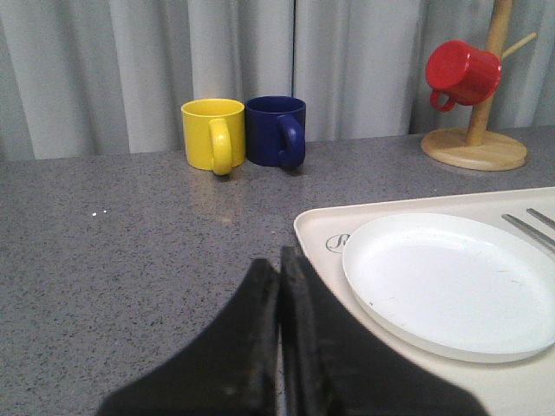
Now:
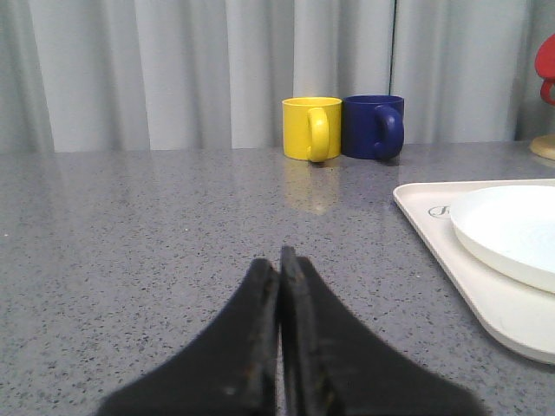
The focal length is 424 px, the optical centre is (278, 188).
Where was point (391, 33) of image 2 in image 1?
[291, 31]
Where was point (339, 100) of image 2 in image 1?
[241, 106]
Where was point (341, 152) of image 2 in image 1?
[246, 158]
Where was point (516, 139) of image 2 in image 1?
[410, 131]
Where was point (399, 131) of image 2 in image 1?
[300, 143]
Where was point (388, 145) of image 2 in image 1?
[290, 156]
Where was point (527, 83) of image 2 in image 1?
[421, 79]
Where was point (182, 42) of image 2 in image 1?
[59, 38]
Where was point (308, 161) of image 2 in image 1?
[212, 173]
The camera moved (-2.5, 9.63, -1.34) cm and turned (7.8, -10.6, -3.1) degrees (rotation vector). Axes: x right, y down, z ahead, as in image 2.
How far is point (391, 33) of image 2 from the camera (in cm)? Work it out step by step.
Match in image 1: (291, 31)
Lens distortion: small
Corrected for the turn = (291, 31) rotated by (-7.8, 10.6, 3.1) degrees = (376, 94)
Disparity in y = 94 - 33 = 61 px
Pixels from centre = 94 - 188 = -94 px
Depth = (focal length * move down - pixels from centre * move ahead) / disparity = (424 * 9.63 - (-94) * (-1.34)) / 61 = (4083.12 - 125.96) / 61 = 3957.16 / 61 = 64.9 cm
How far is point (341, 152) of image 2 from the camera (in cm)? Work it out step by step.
Match in image 1: (246, 158)
Lens distortion: small
Corrected for the turn = (246, 158) rotated by (-7.8, 10.6, 3.1) degrees = (325, 216)
Disparity in y = 216 - 152 = 64 px
Pixels from centre = 216 - 188 = 28 px
Depth = (focal length * move down - pixels from centre * move ahead) / disparity = (424 * 9.63 - 28 * (-1.34)) / 64 = (4083.12 - (-37.52)) / 64 = 4120.64 / 64 = 64.4 cm
